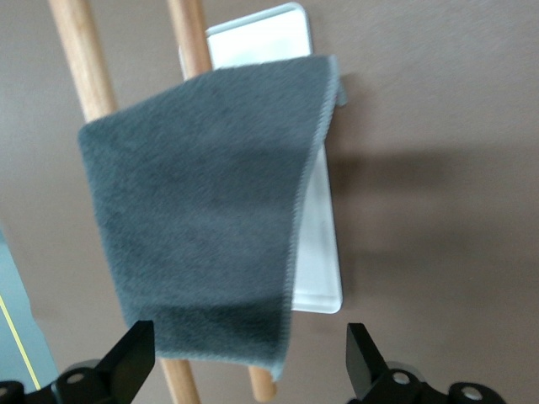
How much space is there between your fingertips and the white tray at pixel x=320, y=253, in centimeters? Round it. 12
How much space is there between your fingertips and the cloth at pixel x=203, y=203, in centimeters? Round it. 7
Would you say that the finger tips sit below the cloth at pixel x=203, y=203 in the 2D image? yes
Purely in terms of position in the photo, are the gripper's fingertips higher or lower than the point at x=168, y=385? higher
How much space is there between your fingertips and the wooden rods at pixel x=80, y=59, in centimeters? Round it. 15
